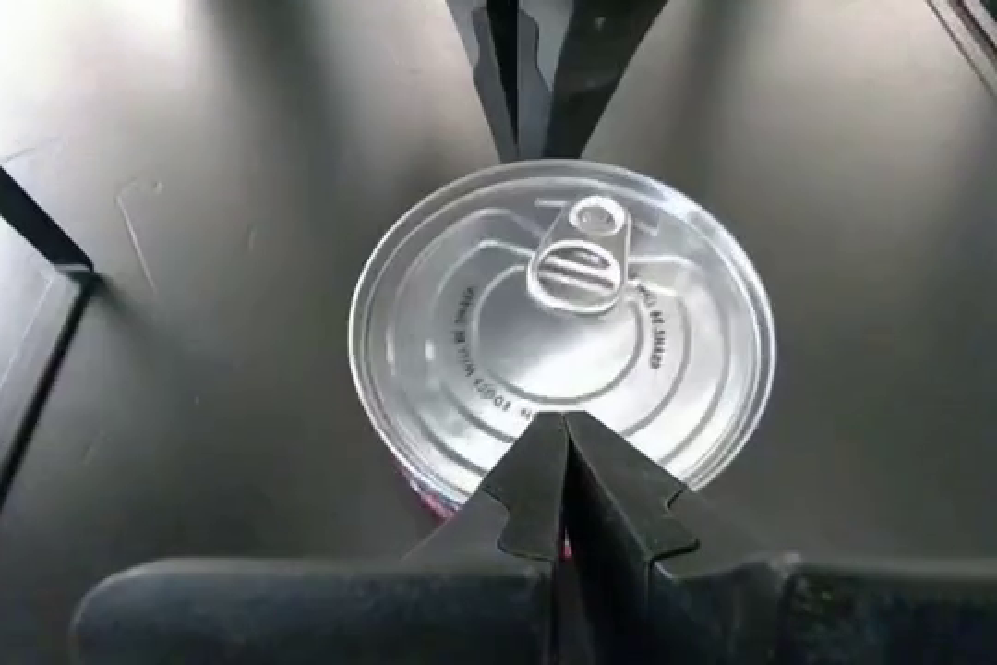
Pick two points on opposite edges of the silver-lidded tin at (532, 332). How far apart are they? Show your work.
Real size ≈ 8.4 cm
Endpoints: (349, 350), (768, 310)
Size in pixels = √((768 - 349)² + (350 - 310)²) = 421 px
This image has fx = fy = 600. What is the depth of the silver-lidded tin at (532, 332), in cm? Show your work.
Depth = focal length × real size / size in pixels = 600 × 8.4 / 421 = 12.0 cm
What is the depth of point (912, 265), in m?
0.170
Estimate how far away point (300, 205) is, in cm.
18.4
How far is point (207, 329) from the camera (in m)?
0.162
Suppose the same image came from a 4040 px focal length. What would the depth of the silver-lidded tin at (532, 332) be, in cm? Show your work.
Depth = focal length × real size / size in pixels = 4040 × 8.4 / 421 = 80.6 cm
